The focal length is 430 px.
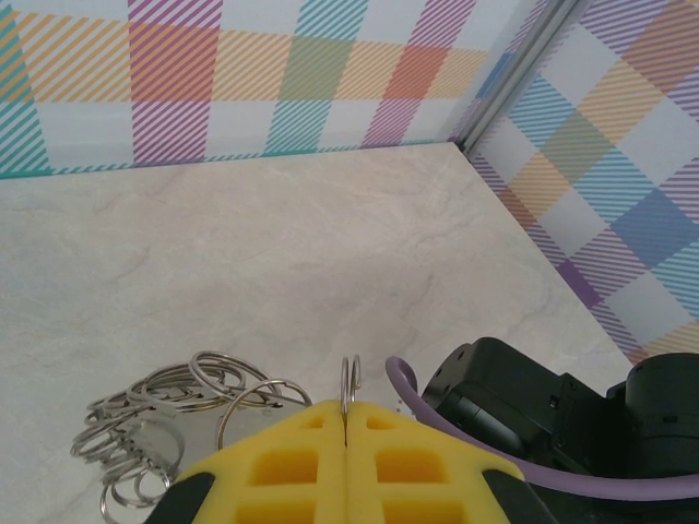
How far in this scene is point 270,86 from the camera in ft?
1.749

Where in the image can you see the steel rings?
(162, 397)

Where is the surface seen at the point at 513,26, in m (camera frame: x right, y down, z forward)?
(0.265, -0.367, 0.659)

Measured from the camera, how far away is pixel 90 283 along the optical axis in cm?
41.1

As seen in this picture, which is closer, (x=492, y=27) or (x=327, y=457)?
(x=327, y=457)

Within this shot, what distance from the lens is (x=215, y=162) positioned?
56.6 cm

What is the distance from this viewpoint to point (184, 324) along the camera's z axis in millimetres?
420

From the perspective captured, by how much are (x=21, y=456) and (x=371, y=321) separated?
33.8 cm

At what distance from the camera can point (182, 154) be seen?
1.809ft

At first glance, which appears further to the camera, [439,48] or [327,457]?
[439,48]

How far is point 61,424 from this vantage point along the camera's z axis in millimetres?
337

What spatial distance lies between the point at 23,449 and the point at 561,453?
1.208 ft

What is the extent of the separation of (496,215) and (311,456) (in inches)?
27.67

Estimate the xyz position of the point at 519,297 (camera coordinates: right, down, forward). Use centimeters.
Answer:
(25.3, 4.9, 61.4)

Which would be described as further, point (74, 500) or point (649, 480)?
point (74, 500)

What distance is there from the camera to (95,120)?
0.460 m

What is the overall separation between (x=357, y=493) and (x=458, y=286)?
0.545m

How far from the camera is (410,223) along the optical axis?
0.625m
